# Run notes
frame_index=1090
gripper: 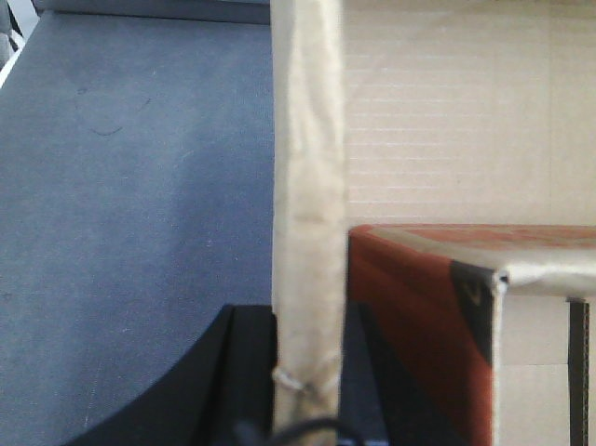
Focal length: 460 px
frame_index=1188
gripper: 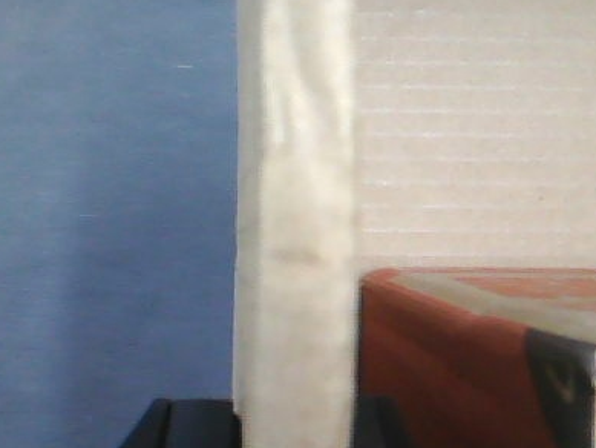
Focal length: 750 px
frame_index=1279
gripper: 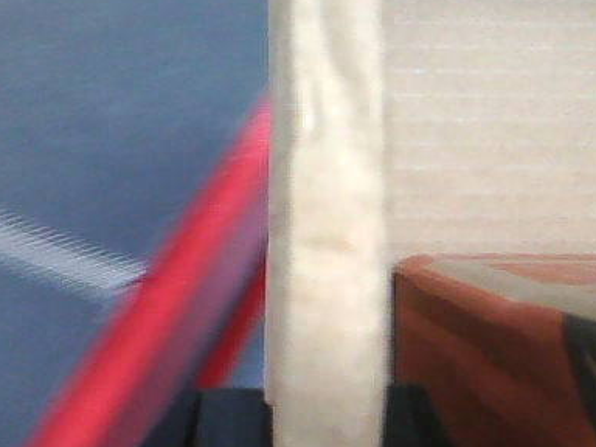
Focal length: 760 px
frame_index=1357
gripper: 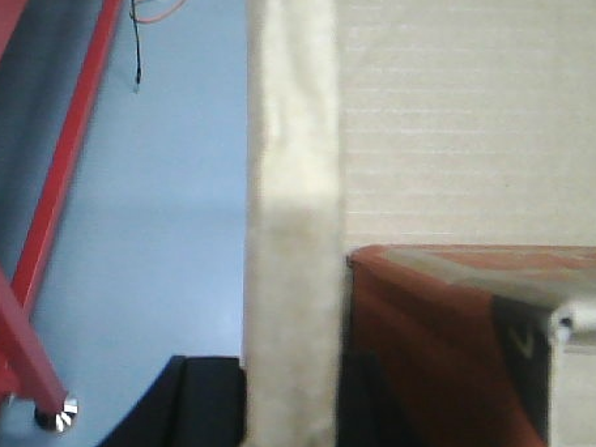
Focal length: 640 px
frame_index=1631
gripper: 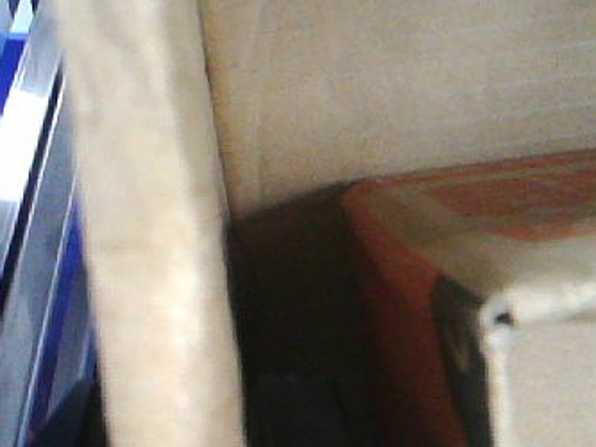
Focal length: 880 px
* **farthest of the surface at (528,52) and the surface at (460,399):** surface at (528,52)
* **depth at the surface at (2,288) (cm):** 48.8
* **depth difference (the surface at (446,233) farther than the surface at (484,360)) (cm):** 3.0
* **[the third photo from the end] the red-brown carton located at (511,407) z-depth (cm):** 12.7
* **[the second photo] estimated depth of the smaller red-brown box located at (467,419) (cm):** 13.7
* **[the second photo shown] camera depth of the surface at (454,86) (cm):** 27.3
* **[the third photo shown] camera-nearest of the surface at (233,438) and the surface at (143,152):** surface at (233,438)
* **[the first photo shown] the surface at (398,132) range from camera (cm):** 27.0
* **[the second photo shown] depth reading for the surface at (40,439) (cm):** 47.2
